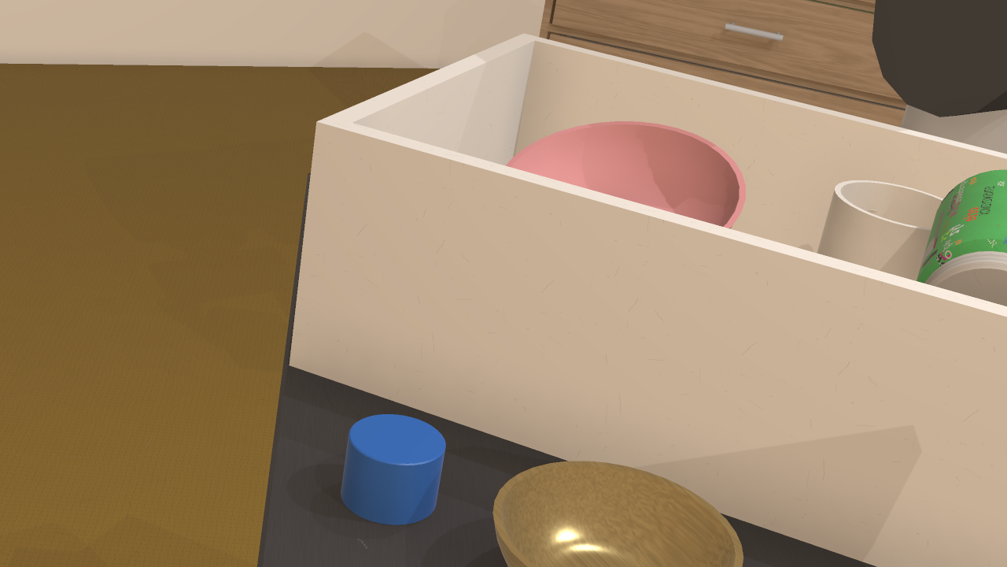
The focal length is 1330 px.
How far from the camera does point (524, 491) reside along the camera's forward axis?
0.512 meters

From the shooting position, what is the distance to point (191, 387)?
6.746 feet

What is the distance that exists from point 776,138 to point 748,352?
253 millimetres

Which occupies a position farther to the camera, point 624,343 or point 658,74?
point 658,74

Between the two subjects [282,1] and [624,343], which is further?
[282,1]

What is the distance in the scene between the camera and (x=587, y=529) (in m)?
0.525

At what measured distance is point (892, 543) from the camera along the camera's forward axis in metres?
0.544

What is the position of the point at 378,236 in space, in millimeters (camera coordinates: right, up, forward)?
(-55, 21, 587)

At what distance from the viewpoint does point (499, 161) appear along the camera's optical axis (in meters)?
0.798

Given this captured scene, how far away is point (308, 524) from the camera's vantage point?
0.512 m

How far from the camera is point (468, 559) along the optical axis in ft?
1.666

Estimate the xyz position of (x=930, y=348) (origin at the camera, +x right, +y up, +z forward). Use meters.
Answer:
(0.164, -0.025, 0.513)

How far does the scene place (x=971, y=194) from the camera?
59.8 cm

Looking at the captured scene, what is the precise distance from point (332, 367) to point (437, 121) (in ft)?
0.476

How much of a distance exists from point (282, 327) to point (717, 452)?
5.897ft

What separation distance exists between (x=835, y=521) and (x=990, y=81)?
0.315 metres

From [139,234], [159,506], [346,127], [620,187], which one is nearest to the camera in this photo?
[346,127]
